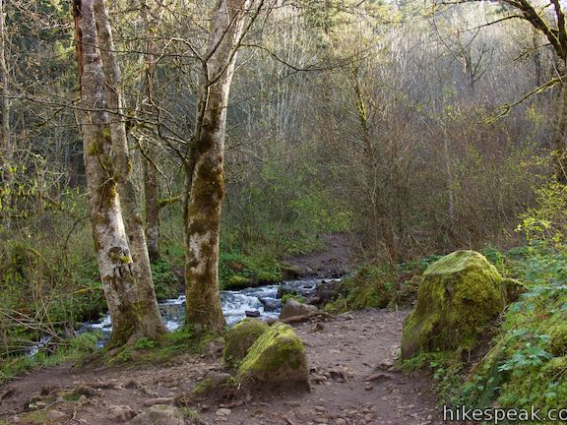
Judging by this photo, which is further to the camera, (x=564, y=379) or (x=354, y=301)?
(x=354, y=301)

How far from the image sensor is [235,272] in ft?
58.1

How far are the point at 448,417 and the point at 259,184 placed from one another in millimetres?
15446

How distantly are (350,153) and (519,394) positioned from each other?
30.2 ft

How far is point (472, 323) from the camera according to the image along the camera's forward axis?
501 cm

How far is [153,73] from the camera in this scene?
975 cm

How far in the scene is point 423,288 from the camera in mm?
5640

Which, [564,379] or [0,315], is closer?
[564,379]

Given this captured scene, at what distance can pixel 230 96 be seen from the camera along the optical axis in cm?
2282

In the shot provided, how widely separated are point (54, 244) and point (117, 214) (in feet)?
12.2

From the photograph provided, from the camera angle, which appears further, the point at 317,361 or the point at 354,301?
the point at 354,301

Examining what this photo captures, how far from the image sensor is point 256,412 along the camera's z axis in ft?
16.1

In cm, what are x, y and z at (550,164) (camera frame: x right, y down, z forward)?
(586, -105, 1115)

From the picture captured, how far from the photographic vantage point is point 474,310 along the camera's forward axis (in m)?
5.04

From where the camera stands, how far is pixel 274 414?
16.0 feet

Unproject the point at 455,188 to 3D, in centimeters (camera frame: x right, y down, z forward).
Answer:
(424, -60, 1250)

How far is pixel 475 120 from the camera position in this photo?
46.9 ft

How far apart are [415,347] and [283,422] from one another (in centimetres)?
169

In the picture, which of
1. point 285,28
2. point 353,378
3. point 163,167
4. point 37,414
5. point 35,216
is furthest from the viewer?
point 285,28

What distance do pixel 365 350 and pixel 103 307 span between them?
29.3 feet

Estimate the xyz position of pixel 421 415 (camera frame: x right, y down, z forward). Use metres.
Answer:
(1.22, 1.79, 4.45)

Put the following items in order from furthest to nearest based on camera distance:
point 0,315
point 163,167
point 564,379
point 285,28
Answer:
point 285,28
point 163,167
point 0,315
point 564,379

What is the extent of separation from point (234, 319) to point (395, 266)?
426cm
